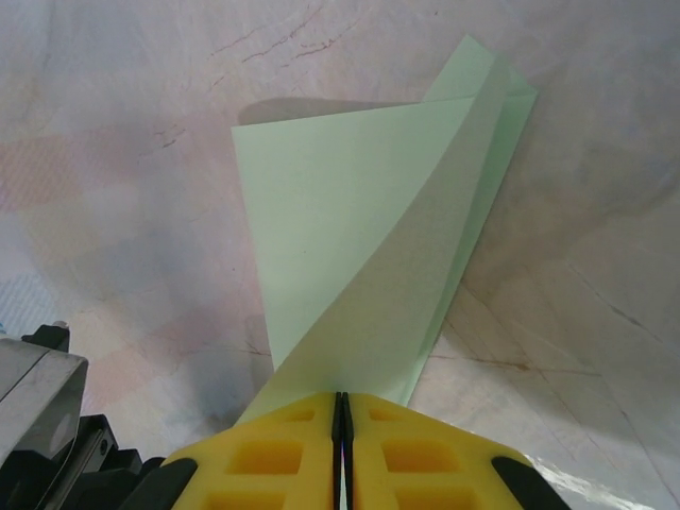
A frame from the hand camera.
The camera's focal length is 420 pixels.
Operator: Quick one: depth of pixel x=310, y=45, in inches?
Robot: 4 inches
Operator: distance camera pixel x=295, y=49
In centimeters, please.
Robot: 10 centimeters
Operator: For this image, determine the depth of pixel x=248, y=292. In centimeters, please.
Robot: 14 centimeters
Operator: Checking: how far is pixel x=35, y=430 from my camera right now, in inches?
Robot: 4 inches
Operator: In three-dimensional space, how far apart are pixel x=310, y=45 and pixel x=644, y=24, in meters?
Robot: 0.06 meters
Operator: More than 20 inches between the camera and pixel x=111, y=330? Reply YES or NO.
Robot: NO
